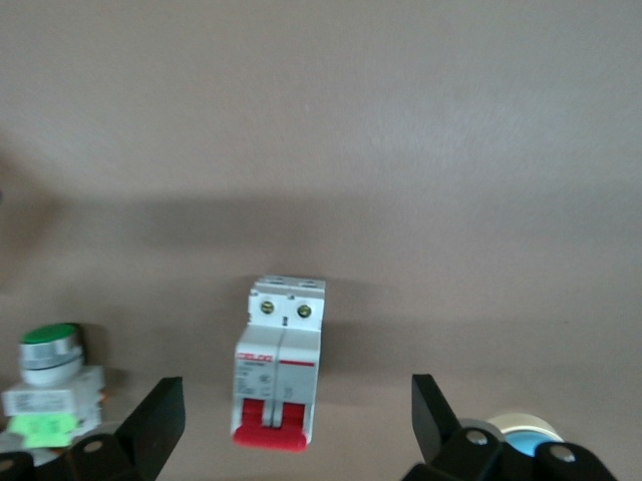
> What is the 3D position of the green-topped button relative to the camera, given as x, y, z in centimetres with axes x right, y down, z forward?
[-15.2, 8.1, 21.3]
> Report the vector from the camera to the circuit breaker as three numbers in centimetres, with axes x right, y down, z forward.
[-1.9, 5.2, 16.9]
